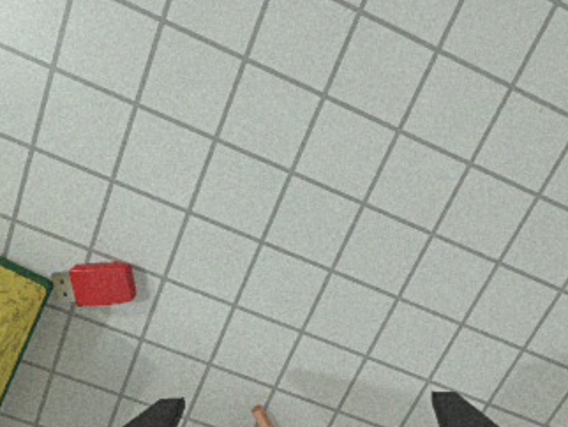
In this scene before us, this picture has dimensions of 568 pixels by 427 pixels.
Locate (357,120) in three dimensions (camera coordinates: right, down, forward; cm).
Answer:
(3.1, -3.8, 21.5)

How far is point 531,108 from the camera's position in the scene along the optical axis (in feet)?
0.686

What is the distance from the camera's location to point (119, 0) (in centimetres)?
21.0

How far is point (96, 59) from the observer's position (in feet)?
0.708

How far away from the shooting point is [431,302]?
23.4 cm

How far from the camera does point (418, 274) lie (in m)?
0.231

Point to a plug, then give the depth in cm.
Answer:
(96,284), 23.2 cm

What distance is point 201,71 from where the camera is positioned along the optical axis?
0.703ft

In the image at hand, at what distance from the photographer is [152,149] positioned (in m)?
0.224

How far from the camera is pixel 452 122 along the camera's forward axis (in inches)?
8.37
